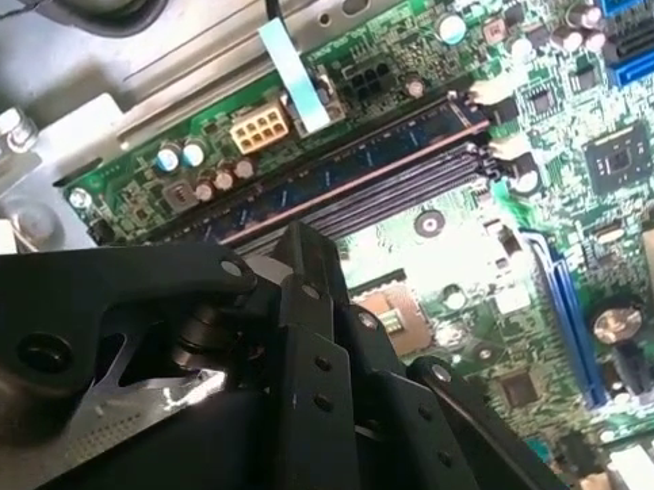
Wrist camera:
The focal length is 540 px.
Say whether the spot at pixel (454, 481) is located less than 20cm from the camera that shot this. yep
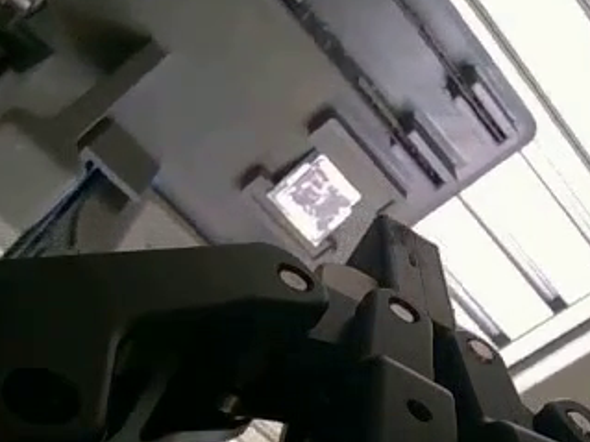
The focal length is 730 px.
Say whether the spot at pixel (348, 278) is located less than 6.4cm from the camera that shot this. nope
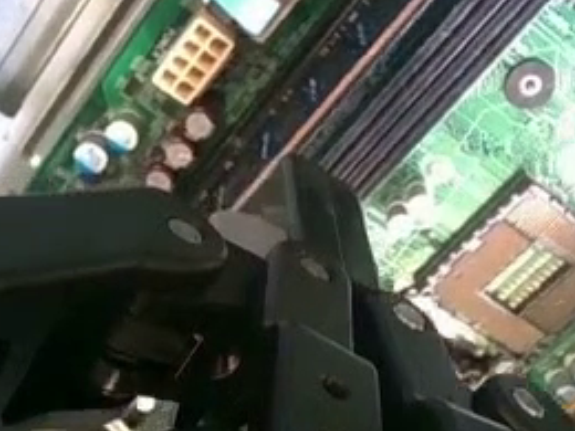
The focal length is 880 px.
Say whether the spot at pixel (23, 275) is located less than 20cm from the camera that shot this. yep
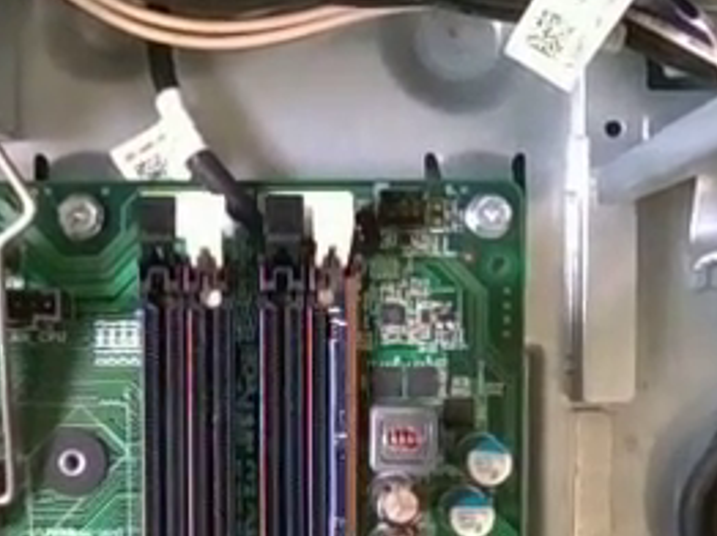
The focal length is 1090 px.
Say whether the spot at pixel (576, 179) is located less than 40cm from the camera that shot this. yep
